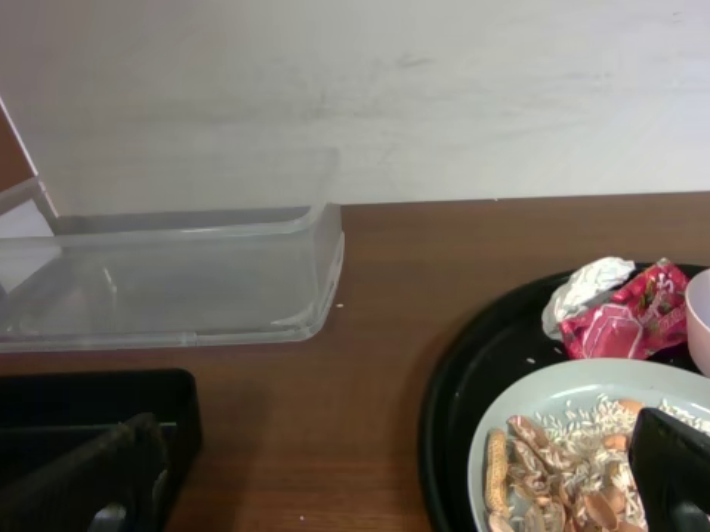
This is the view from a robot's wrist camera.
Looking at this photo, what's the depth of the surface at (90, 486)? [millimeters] approximately 77 mm
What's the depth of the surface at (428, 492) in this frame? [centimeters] approximately 24.9 cm
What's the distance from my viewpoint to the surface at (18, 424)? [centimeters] approximately 34.7 cm
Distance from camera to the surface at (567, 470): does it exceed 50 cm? no
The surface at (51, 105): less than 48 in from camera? yes
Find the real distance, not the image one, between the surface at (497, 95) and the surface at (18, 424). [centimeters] approximately 52.6 cm
